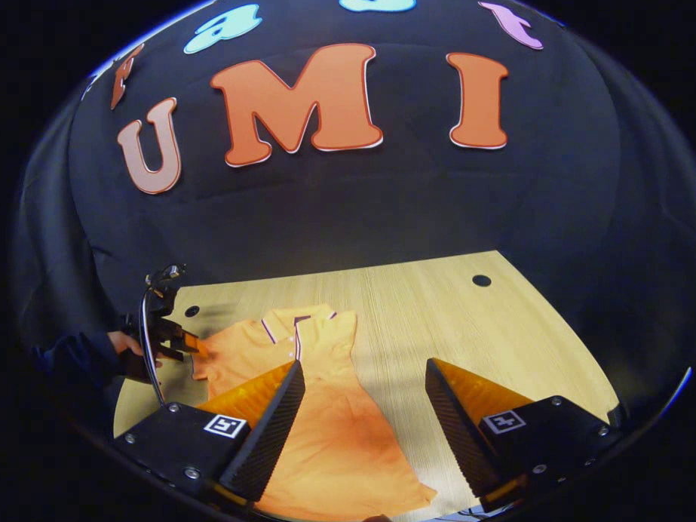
Which is farther away in this picture, the spot at <522, 188> or the spot at <542, 385>?
Options: the spot at <542, 385> | the spot at <522, 188>
-> the spot at <522, 188>
Would the spot at <446, 108> be more than 260 mm from the camera in this shot?
Options: No | Yes
-> Yes
Can you measure the spot at <446, 108> to the spot at <278, 191>?
Options: 118 mm | 440 mm | 851 mm | 228 mm
-> 440 mm
What's the depth of the spot at <516, 278> in this frame?
Options: 288 mm | 1029 mm | 544 mm
-> 544 mm
What's the straight distance from the spot at <335, 89> over to the spot at <516, 278>?
Options: 682 mm | 462 mm
-> 682 mm
nearer the camera? the spot at <278, 191> or the spot at <335, 89>
Options: the spot at <278, 191> | the spot at <335, 89>
-> the spot at <335, 89>
Depth estimate for the spot at <322, 263>, please.
Options: 368 mm | 682 mm
-> 682 mm
What's the 3D distance the spot at <322, 263> to the spot at <522, 188>?
Options: 350 mm | 620 mm | 1943 mm | 1097 mm
-> 620 mm
